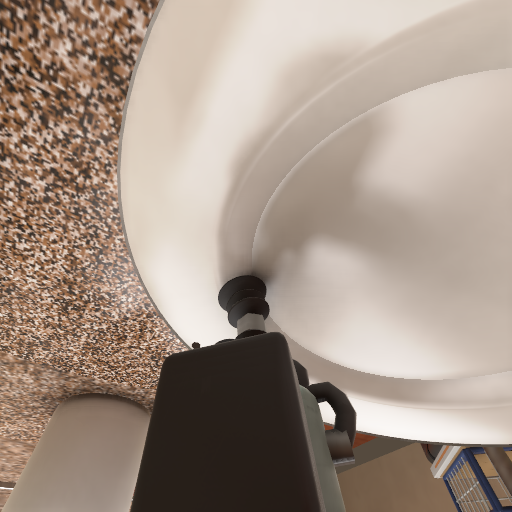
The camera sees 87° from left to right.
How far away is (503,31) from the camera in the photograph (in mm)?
61

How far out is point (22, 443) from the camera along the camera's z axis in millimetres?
697

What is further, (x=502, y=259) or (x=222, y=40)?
(x=502, y=259)

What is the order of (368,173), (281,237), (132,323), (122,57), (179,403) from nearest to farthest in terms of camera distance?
(179,403)
(368,173)
(281,237)
(122,57)
(132,323)

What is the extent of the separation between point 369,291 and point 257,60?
0.10 meters

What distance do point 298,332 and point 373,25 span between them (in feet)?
0.44

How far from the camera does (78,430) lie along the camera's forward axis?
0.49 metres

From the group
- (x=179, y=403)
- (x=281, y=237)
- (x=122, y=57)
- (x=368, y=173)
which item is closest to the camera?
(x=179, y=403)

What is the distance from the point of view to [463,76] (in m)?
0.07

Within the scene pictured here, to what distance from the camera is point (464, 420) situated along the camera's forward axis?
0.15 m

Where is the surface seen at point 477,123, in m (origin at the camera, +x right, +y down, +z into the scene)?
(0.064, -0.038, 0.077)

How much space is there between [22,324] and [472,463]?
0.98m

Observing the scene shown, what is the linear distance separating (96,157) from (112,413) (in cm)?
50.0

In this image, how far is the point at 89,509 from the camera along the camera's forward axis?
0.42 m

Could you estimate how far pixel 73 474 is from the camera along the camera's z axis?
0.44 metres

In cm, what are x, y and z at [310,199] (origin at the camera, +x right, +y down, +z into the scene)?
(2.1, -2.2, 10.2)

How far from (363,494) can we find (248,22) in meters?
5.12

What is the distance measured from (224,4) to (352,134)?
0.160ft

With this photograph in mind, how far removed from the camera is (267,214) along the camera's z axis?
109 mm

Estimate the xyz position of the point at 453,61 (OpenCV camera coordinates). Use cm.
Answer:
(5.0, -4.9, 6.8)

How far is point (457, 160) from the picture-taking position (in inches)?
3.31

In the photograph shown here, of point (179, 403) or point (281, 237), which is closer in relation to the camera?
point (179, 403)

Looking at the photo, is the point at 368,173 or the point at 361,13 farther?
the point at 368,173
